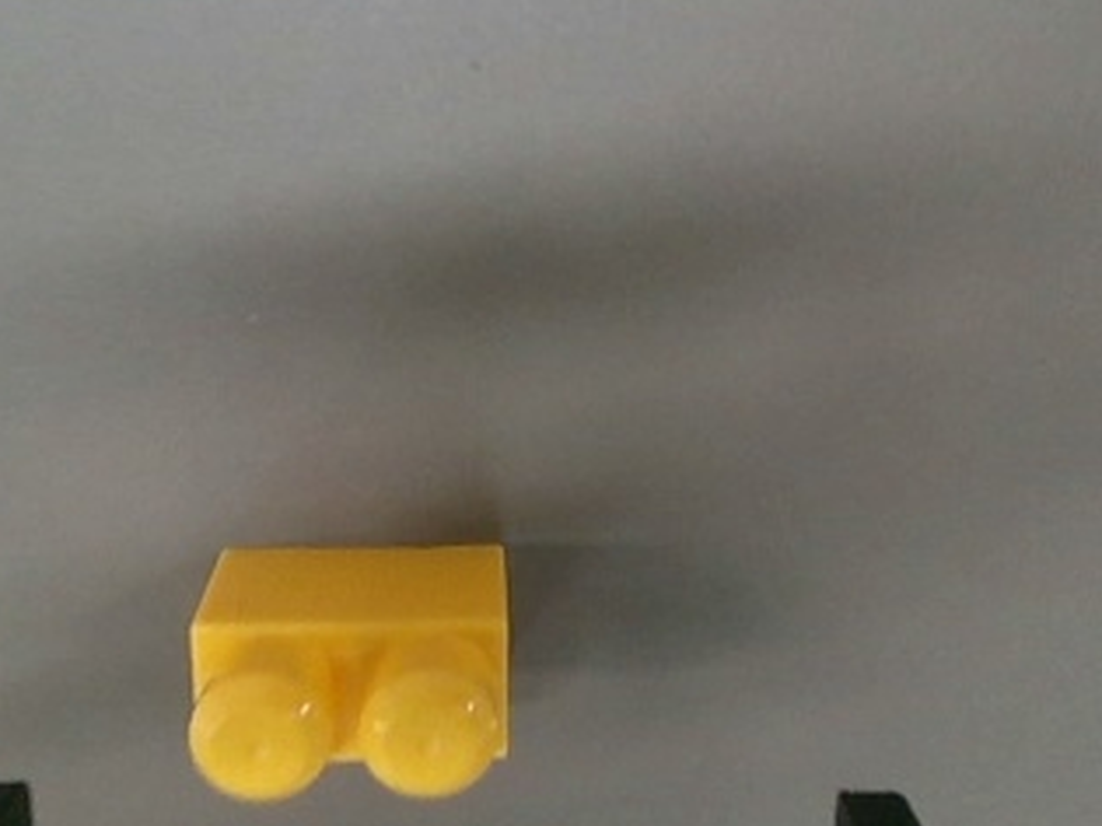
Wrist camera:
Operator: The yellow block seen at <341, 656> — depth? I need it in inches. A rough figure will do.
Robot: 11
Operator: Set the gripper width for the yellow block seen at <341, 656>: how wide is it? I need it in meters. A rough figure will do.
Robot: 0.06
